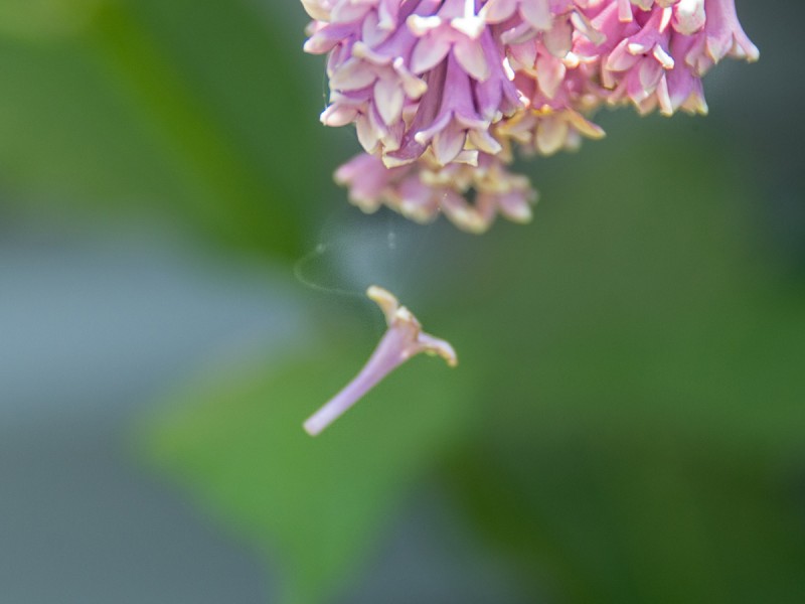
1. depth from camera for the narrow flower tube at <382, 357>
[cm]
about 14.0 centimeters
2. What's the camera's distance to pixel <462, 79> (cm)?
about 12.6 centimeters
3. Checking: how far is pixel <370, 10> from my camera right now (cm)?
about 12.4 centimeters
